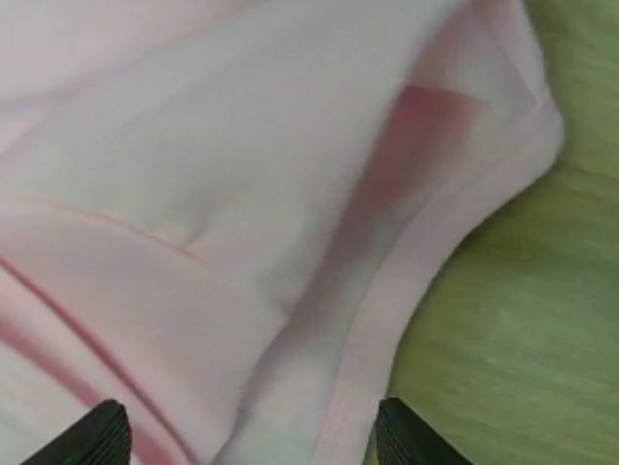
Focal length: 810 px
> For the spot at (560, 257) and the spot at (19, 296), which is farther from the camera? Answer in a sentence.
Looking at the spot at (560, 257) and the spot at (19, 296), the one further back is the spot at (19, 296).
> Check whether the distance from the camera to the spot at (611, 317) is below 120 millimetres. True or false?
False
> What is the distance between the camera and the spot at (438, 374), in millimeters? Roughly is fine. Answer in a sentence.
The spot at (438, 374) has a depth from the camera of 219 millimetres.
